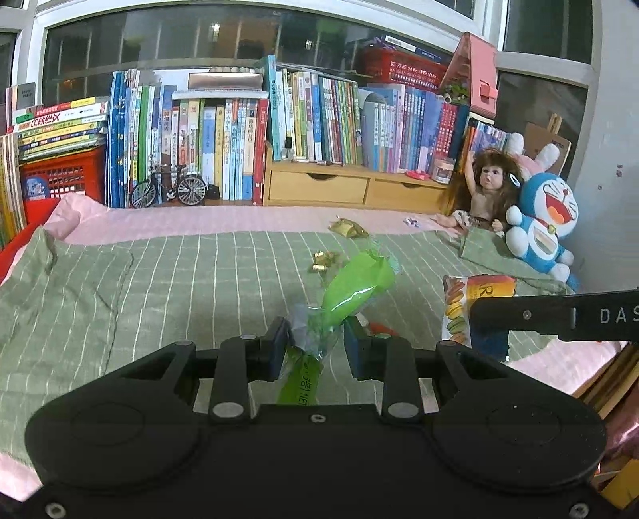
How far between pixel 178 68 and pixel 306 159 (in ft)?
1.583

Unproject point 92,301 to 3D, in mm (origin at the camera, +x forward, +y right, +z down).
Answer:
(292, -280, 61)

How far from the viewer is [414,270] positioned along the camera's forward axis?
48.8 centimetres

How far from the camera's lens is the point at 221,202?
0.638 m

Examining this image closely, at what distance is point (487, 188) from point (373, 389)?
0.582 metres

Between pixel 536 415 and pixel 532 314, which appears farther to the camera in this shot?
pixel 532 314

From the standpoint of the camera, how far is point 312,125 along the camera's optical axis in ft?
2.150

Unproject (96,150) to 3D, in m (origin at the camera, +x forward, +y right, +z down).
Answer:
(0.448, -0.438, -0.201)

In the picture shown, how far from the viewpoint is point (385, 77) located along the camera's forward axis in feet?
2.086

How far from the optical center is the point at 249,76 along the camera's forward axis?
21.39 inches

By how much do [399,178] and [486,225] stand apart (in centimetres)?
24.6

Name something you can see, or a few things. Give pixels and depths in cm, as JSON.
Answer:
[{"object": "green wrapper", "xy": [352, 288], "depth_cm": 16.1}]

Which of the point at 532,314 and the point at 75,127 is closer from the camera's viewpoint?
the point at 532,314

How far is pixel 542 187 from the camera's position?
51.4cm

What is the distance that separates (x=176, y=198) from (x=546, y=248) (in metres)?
0.815

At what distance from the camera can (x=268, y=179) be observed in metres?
0.631

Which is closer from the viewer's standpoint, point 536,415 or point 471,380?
point 536,415

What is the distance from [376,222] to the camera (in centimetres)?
64.6
